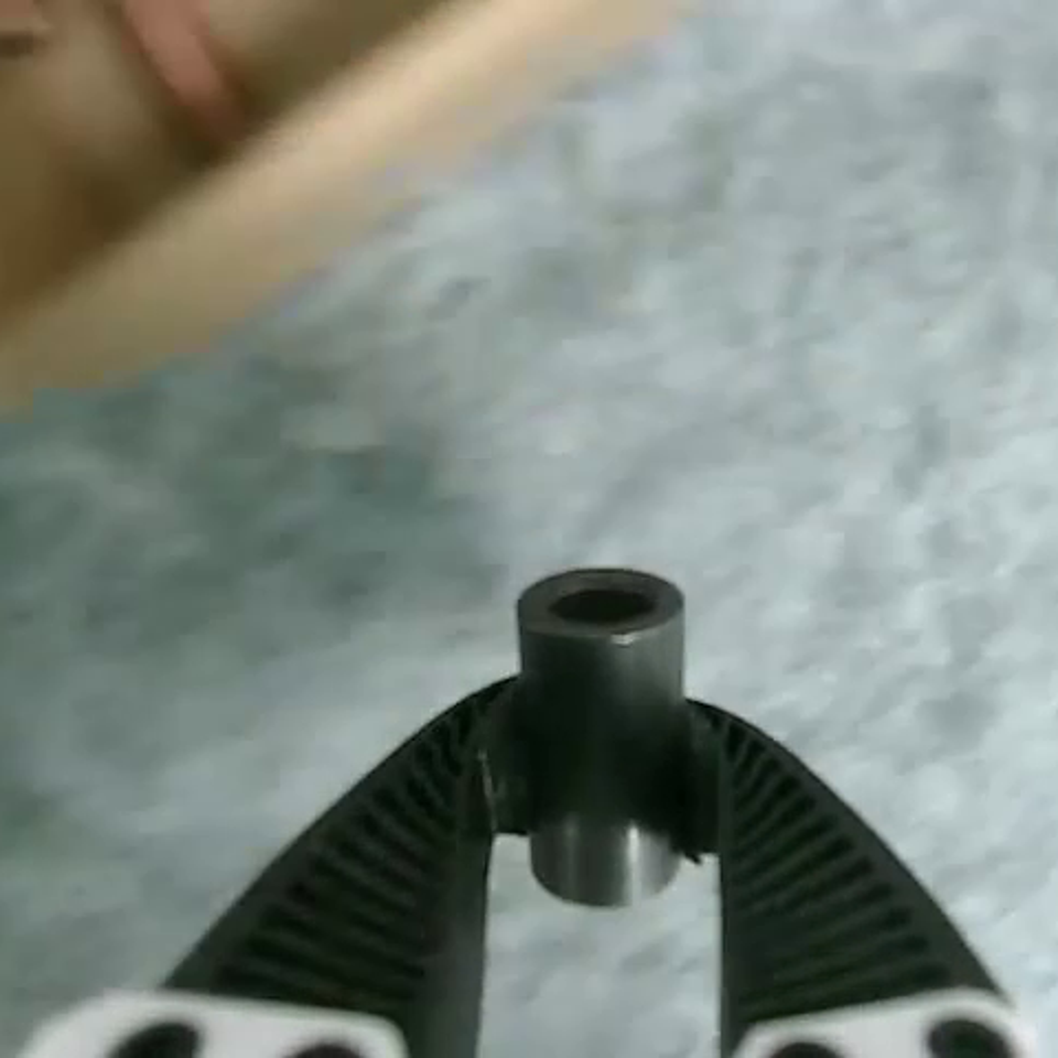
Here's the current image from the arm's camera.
Input: I'm about to grab the black sleeve at (600,649). How wide is it? Answer in millimeters. A rough figure will do.
Output: 22
Input: The black sleeve at (600,649): how long? Answer in millimeters. A rough figure will do.
Output: 39
